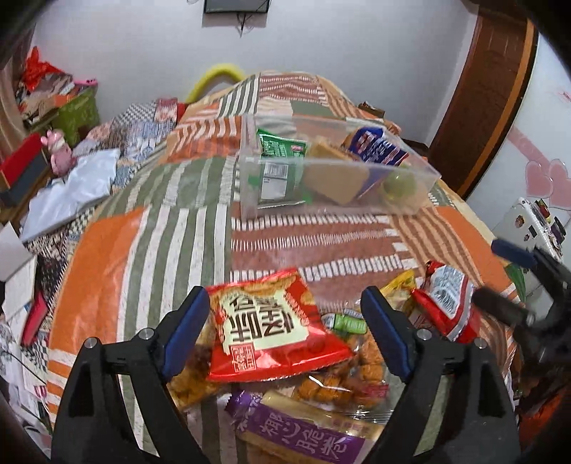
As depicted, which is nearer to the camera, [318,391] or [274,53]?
[318,391]

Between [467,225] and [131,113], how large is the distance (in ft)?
3.922

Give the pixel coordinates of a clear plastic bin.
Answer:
[332, 168]

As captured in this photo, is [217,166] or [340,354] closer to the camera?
[340,354]

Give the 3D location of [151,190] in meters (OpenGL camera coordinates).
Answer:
(-0.177, 0.053, -0.246)

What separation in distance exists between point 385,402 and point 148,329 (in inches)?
6.32

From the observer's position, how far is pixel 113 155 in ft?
1.894

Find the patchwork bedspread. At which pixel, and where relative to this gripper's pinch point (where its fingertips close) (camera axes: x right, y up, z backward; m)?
(143, 250), offset (-0.144, 0.015, -0.056)

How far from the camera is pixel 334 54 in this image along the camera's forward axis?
1197mm

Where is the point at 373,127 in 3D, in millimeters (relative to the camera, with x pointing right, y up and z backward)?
(121, 141, -262)

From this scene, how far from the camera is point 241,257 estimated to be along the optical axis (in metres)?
0.203

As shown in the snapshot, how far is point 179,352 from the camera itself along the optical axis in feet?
0.222

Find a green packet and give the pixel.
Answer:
[282, 146]

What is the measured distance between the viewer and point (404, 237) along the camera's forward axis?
0.249 meters

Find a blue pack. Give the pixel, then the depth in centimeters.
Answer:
[378,146], 24.7 centimeters

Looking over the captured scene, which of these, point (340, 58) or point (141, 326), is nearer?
point (141, 326)

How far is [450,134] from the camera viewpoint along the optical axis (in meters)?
1.612

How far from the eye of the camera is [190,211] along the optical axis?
24.2 cm

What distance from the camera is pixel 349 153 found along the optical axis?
247 millimetres

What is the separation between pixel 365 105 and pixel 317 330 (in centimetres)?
165.4

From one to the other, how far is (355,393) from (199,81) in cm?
167.3

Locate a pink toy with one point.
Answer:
[59,154]

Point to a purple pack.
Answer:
(300, 435)
